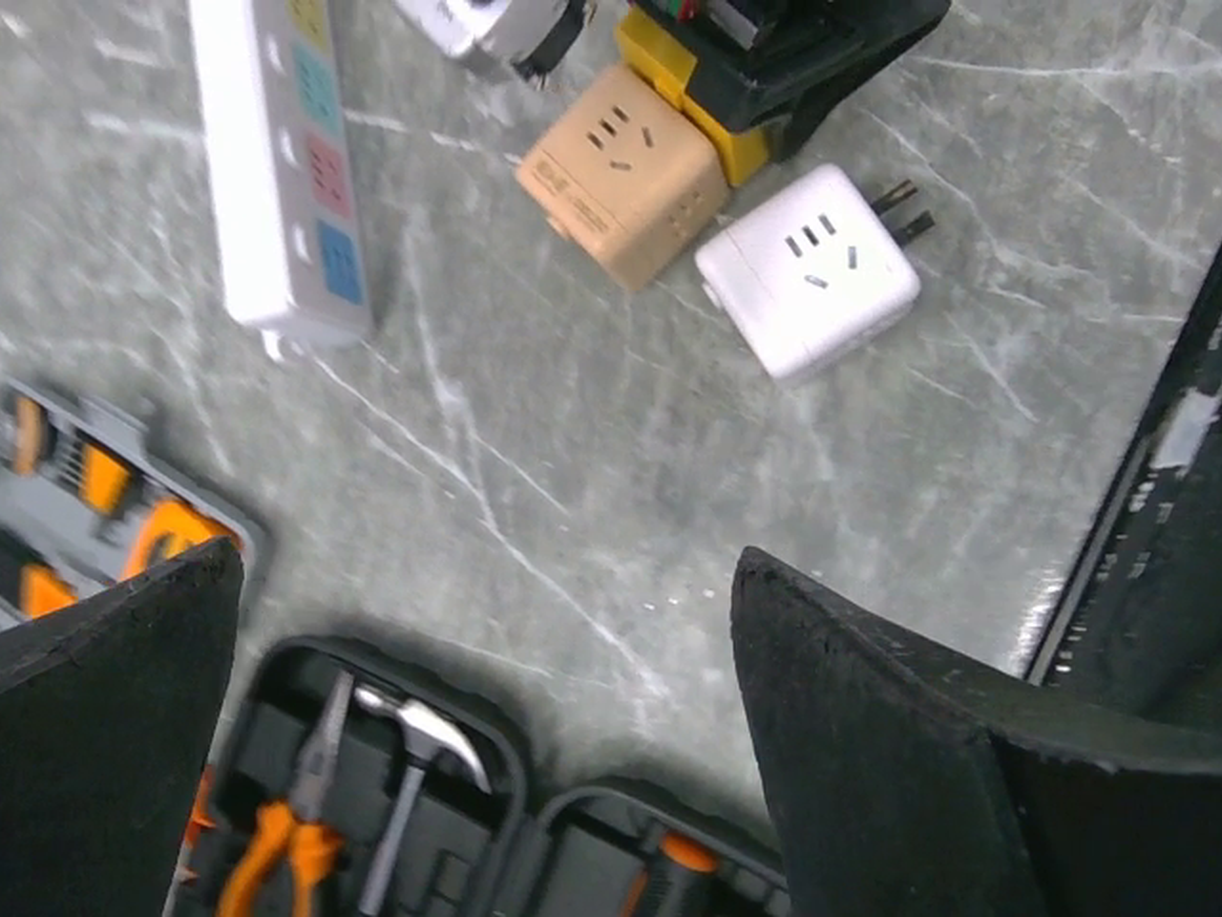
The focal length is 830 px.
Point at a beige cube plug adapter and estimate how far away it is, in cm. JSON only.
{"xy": [619, 172], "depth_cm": 30.0}
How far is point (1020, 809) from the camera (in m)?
0.06
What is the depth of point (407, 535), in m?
0.40
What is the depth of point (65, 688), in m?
0.09
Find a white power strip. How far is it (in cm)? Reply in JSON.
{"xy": [266, 42], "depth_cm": 34.5}
